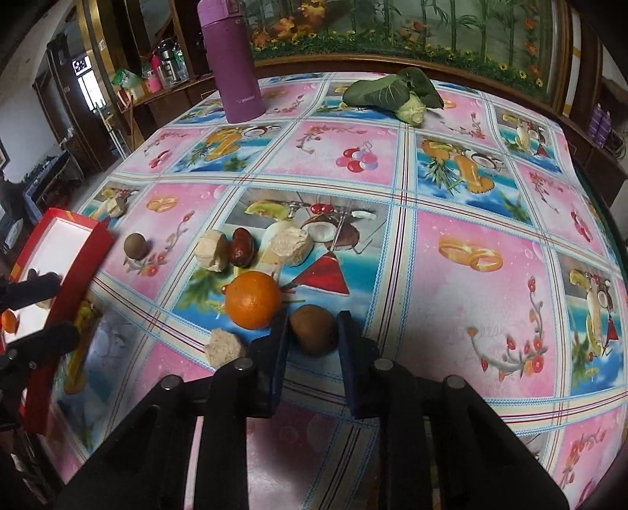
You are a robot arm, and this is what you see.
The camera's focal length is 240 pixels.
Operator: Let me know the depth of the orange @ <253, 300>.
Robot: about 12 cm
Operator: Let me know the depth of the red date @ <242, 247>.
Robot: about 15 cm
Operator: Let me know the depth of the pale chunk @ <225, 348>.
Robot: about 11 cm
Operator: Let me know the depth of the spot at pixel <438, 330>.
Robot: about 12 cm
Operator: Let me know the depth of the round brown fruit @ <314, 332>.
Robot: about 11 cm
